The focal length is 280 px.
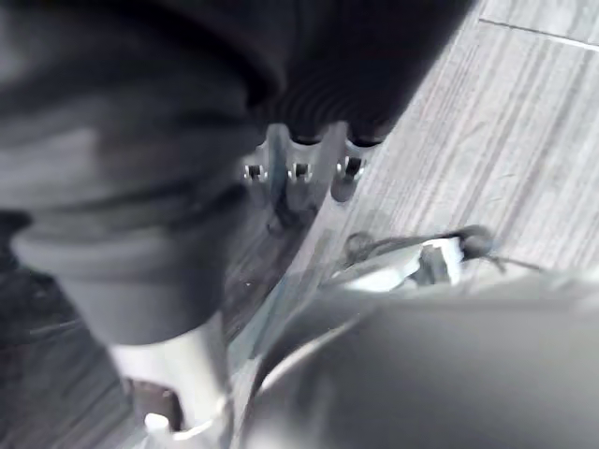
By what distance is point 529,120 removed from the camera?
0.47m

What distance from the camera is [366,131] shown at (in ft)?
0.35

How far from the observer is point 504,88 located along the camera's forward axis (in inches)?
18.87

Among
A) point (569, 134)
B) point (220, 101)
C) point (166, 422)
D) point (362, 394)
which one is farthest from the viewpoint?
point (569, 134)

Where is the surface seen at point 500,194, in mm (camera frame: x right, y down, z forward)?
(356, -70, 482)

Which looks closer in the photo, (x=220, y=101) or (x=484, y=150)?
(x=220, y=101)

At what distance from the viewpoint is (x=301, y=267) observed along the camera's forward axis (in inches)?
23.17

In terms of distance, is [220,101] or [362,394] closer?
[220,101]

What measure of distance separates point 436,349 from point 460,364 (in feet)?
0.05

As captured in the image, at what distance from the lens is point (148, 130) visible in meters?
0.04

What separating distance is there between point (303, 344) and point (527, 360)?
0.11 meters

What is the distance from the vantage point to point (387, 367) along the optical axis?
114mm

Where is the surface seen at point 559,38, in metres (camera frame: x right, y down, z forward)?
(0.446, -0.327, 0.455)

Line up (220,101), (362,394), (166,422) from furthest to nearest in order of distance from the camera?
1. (362,394)
2. (166,422)
3. (220,101)

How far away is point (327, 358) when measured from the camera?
0.381 feet

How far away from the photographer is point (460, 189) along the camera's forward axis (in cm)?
49.9

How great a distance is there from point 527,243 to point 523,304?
0.39 metres

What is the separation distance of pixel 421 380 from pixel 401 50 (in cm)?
11.6

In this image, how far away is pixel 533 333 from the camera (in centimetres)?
14.9

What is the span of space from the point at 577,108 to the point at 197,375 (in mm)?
663

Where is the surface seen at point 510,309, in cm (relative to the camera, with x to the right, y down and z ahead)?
(13.3, 4.5, 17.1)

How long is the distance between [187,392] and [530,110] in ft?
2.08

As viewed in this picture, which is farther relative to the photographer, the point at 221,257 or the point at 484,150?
the point at 484,150
